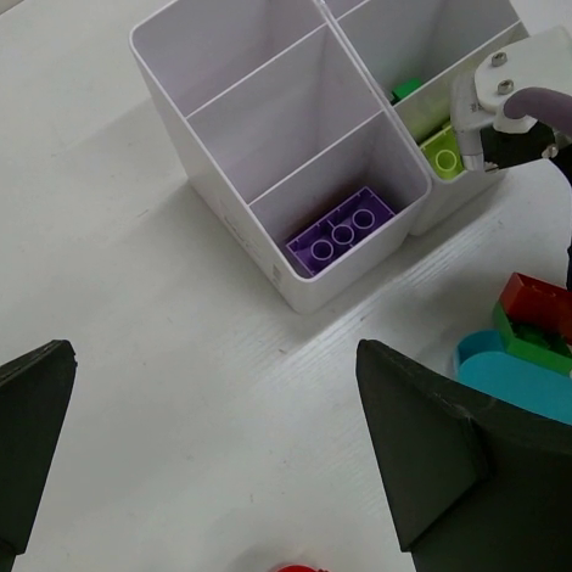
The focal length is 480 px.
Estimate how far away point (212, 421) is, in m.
0.30
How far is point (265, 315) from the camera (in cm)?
32.2
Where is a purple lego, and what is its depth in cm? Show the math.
Pixel: (319, 246)
Opposite edges: (299, 261), (381, 200)
Size in pixels = sqrt((381 - 299)**2 + (261 - 200)**2) = 102 px
Actual size ~ 6.2 cm
Distance = focal length * actual size / size in pixels = 480 * 6.2 / 102 = 29.2 cm
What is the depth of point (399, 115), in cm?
26.5
